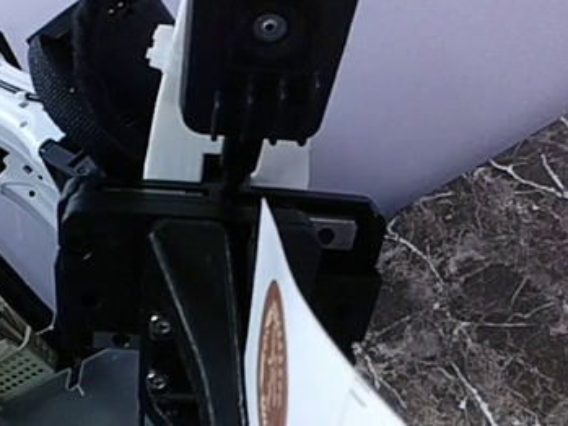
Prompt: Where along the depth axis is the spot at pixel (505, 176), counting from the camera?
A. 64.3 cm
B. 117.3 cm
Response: A.

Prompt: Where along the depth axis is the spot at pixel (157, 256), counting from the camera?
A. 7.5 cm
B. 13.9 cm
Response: B.

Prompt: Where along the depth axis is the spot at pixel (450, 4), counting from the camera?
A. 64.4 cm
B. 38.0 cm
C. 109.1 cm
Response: A.

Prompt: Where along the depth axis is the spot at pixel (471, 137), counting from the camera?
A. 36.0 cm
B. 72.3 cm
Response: B.

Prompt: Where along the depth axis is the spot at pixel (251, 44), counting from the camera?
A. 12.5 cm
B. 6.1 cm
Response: A.

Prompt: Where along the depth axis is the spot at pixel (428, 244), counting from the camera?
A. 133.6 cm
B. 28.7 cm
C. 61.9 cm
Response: C.

